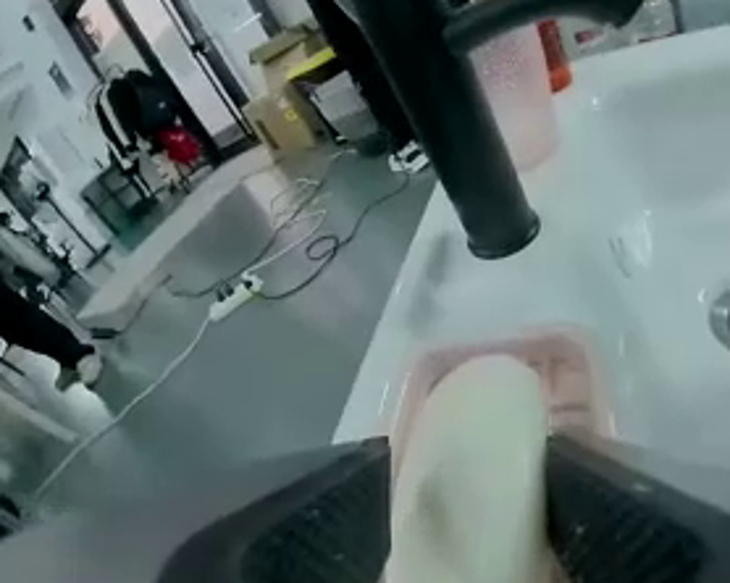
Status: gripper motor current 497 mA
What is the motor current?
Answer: The gripper motor current is 497 mA.
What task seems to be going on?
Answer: Picking up or placing a bar of soap.
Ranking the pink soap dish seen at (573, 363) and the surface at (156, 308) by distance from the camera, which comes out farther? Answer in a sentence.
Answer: From the camera's viewpoint, the farther of the pink soap dish seen at (573, 363) and the surface at (156, 308) is the surface at (156, 308).
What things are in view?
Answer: In view are a pale soap-like bar, a pink dish, black gripper jaws, a white sink, a black faucet, a pink cup, a power strip, cables, cardboard boxes and people's legs.
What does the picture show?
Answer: A gripper holds a pale, rounded object over a pink dish beside a white sink with a black faucet, with a cluttered room in the background.
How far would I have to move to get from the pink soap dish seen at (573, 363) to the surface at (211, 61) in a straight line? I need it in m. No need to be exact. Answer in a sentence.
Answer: The pink soap dish seen at (573, 363) and the surface at (211, 61) sit about 4.3 m from each other.
